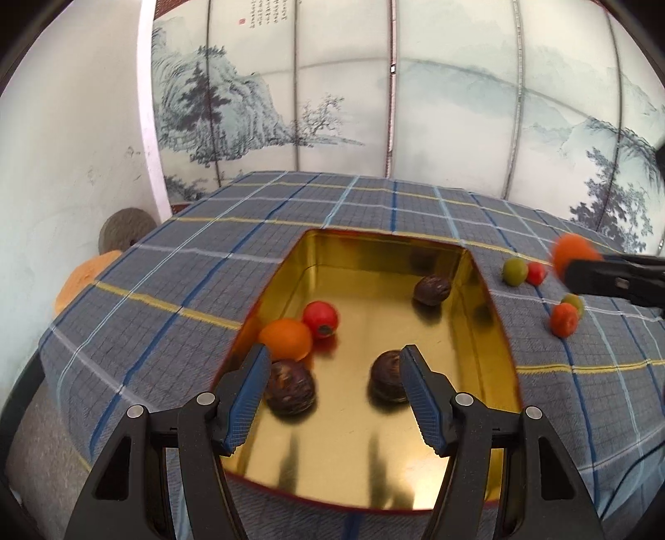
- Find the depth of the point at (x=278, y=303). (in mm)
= 211
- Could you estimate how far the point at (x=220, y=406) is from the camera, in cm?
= 6.9
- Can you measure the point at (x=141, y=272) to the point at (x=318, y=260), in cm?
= 25.5
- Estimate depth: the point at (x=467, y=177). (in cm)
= 83.1
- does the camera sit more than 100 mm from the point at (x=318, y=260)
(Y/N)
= Y
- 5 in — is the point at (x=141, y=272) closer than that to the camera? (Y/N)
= N
